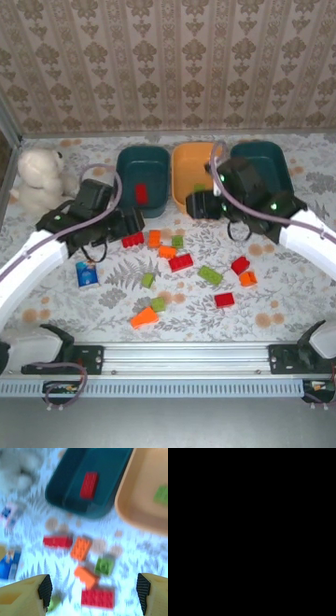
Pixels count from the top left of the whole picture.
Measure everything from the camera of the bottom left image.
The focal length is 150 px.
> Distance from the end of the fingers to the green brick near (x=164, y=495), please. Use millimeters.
273
